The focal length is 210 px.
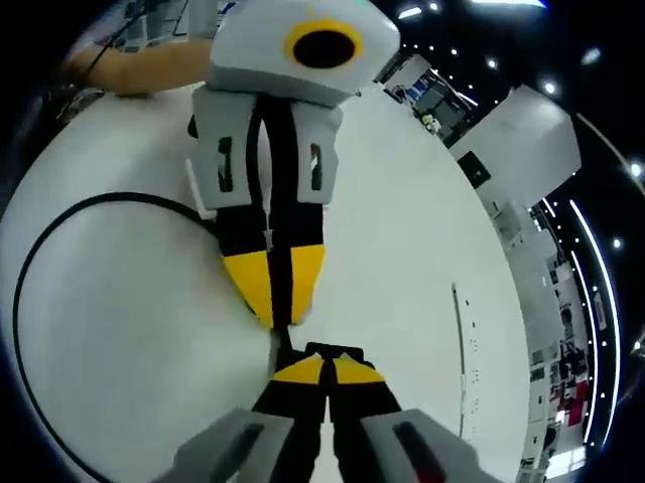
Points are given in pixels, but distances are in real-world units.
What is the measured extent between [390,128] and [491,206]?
7.721 feet

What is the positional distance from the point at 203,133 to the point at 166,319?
9.9cm

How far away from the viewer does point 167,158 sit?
0.131m

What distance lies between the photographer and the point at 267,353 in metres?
0.113

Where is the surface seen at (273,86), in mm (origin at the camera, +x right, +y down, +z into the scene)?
(-24, -80, 74)

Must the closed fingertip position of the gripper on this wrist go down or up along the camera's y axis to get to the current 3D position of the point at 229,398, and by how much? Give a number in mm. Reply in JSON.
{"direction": "down", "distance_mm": 23}

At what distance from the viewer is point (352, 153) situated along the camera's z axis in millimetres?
281

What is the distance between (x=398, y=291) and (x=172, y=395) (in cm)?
19.9

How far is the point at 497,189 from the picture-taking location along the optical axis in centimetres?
188.1

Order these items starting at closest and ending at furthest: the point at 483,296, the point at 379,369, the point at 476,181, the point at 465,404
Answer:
1. the point at 379,369
2. the point at 465,404
3. the point at 483,296
4. the point at 476,181

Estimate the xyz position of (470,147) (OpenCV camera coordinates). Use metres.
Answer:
(2.010, -1.515, 2.148)

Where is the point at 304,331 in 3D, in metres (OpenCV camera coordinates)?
(-0.013, 0.049, 0.131)

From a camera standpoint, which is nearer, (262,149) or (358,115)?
(262,149)

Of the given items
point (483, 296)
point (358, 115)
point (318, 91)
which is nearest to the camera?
point (318, 91)

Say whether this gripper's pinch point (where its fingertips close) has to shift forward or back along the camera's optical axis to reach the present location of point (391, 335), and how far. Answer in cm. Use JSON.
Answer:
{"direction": "forward", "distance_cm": 3.7}

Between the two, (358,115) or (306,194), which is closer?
(306,194)

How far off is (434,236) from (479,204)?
702 millimetres

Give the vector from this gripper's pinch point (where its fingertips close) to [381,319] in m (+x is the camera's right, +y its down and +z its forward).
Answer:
(0.035, -0.003, 0.040)

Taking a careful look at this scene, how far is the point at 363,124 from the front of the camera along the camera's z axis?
386 millimetres

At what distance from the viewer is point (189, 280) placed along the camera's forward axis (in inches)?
4.26

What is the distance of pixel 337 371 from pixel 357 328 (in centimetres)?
6.6

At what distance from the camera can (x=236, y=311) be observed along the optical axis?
115 mm

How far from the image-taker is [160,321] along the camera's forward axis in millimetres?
88

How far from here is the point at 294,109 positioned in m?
0.094

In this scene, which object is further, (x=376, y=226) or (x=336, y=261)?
(x=376, y=226)

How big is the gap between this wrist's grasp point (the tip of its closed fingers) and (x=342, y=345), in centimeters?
1.4

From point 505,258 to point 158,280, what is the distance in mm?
986
